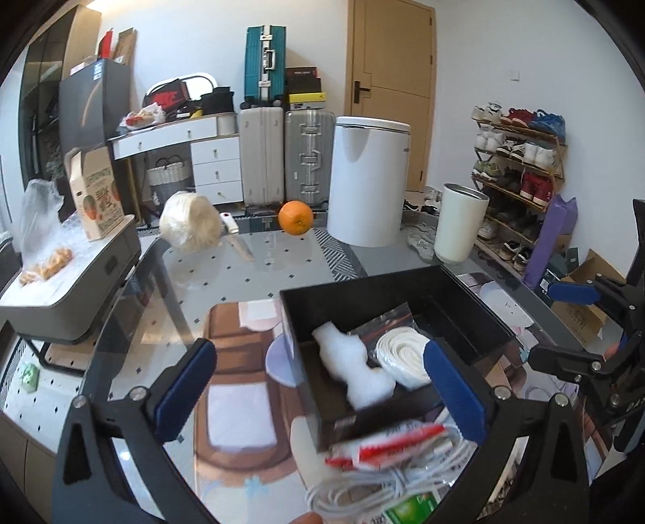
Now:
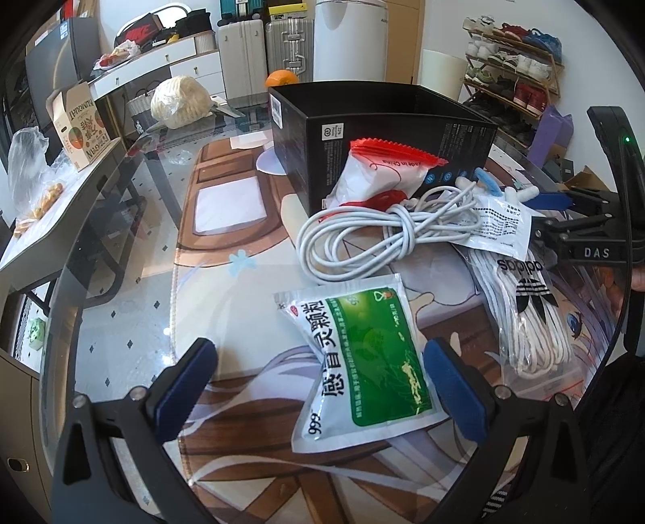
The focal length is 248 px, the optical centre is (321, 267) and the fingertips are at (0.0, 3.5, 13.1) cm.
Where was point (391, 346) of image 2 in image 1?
out of view
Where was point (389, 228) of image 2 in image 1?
[383, 482]
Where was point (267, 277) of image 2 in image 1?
[279, 505]
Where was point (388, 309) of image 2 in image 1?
out of view
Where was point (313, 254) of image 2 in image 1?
[318, 502]
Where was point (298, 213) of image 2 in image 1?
[307, 444]
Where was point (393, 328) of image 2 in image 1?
out of view
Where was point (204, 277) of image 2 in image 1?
[223, 495]
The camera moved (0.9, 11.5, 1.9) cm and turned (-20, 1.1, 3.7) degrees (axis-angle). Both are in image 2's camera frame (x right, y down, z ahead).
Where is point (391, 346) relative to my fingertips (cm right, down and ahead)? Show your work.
Same point in image 1: out of view, so can't triangulate
Depth: about 10.6 cm
Right of the camera: about 3.2 cm
Down from the camera: about 3.6 cm
From the fingertips = (right, down, depth) - fingertips = (3.2, 3.6, 10.6) - (0.0, 3.5, 13.1) = (3.2, 0.1, -2.5) cm
Between the fingers? maybe
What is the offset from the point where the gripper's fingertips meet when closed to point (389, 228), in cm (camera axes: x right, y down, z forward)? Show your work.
Same point in image 1: (383, 482)
Lens distortion: too large to triangulate
Depth: about 14.4 cm
Right of the camera: about 4.1 cm
Down from the camera: about -2.4 cm
From the fingertips = (right, down, depth) - fingertips = (4.1, -2.4, 14.4) - (0.0, 3.5, 13.1) = (4.1, -5.9, 1.3) cm
Between the fingers? no
